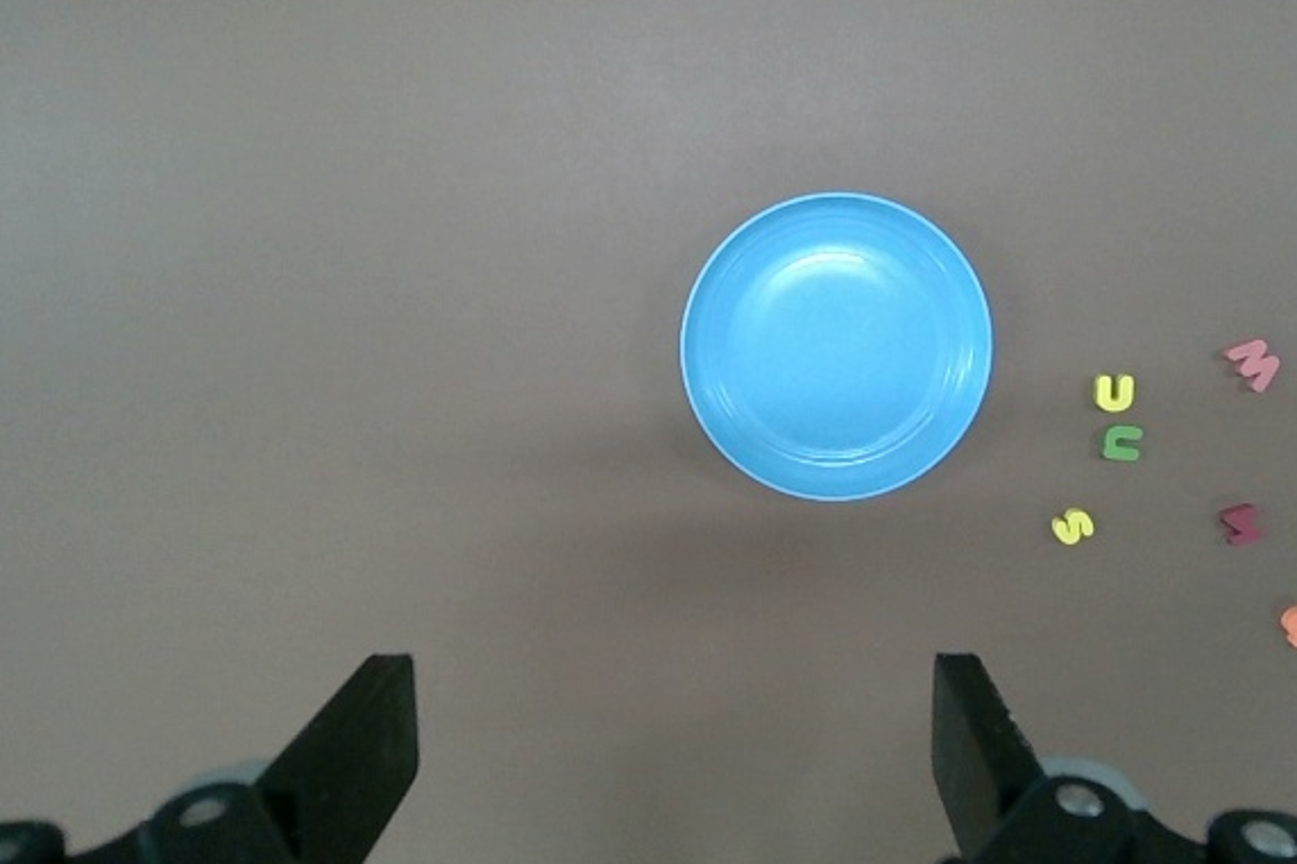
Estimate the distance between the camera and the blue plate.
approx. 22.7 inches
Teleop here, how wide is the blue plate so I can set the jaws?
approx. 7.8 inches
